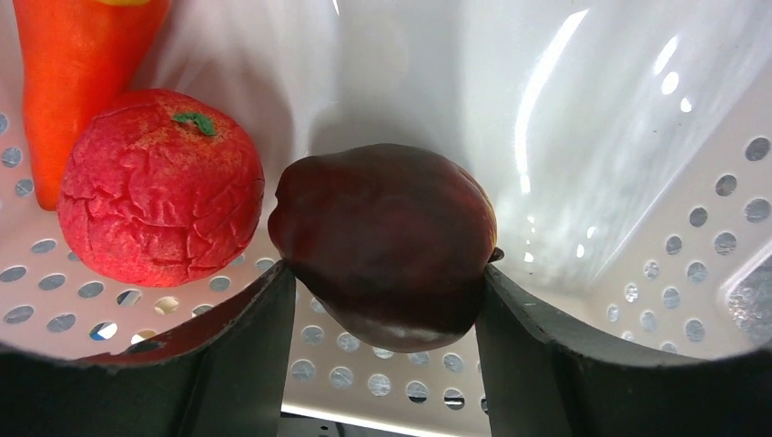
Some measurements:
In this image, is the dark maroon fruit at (x=386, y=240) narrower than 30 mm? (yes/no)

no

please estimate depth for the red wrinkled fruit at (x=159, y=187)
(in mm) Roughly is fine.

117

Kindly provide the distance between the orange carrot at (x=77, y=82) and the dark maroon fruit at (x=386, y=240). (in mm) Roughly is fine.

115

What is the depth value of the dark maroon fruit at (x=386, y=240) in mm? Roughly is fine.

117

